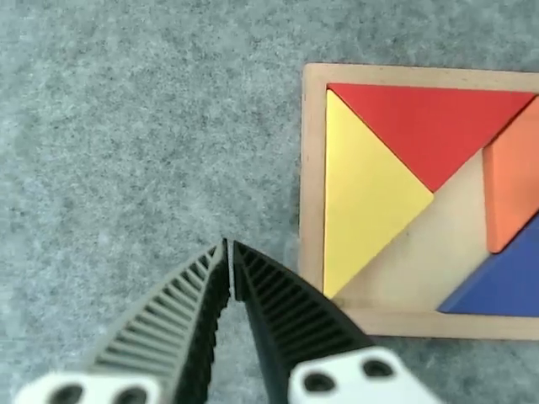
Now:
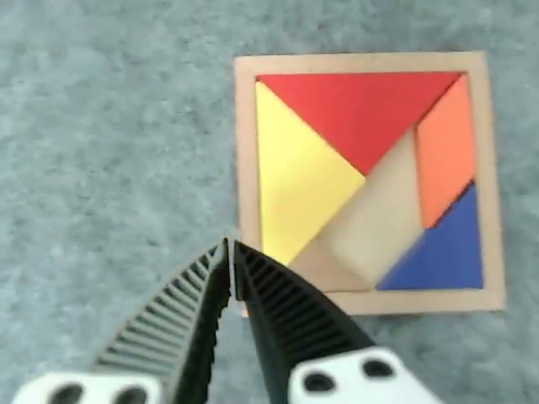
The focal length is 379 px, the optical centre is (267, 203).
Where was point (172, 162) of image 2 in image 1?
[230, 160]
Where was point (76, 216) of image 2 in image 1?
[127, 205]
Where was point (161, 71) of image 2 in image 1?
[228, 68]
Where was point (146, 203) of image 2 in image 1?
[200, 199]
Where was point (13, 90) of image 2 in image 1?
[78, 71]
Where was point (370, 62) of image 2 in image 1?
[447, 79]
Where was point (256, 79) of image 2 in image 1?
[327, 87]
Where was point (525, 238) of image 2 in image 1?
out of view
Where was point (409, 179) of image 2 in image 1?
[476, 204]
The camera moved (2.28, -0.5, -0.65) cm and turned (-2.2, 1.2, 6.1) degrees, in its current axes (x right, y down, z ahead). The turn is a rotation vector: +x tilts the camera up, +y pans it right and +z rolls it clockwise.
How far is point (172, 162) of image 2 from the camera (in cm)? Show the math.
Match in image 1: (230, 160)
Lens distortion: small
Corrected for the turn = (230, 160) rotated by (2.2, -1.2, -6.1) degrees = (217, 150)
Parallax in x = 217 - 172 = 45 px
Pixels from centre = 217 - 267 = -50 px
Depth = (focal length * move right - pixels from centre * move ahead) / parallax = (379 * 2.28 - (-50) * (-0.65)) / 45 = (864.12 - 32.5) / 45 = 831.62 / 45 = 18.5 cm
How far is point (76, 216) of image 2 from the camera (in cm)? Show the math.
Match in image 1: (127, 205)
Lens distortion: small
Corrected for the turn = (127, 205) rotated by (2.2, -1.2, -6.1) degrees = (118, 206)
Parallax in x = 118 - 76 = 42 px
Pixels from centre = 118 - 267 = -149 px
Depth = (focal length * move right - pixels from centre * move ahead) / parallax = (379 * 2.28 - (-149) * (-0.65)) / 42 = (864.12 - 96.85) / 42 = 767.27 / 42 = 18.3 cm
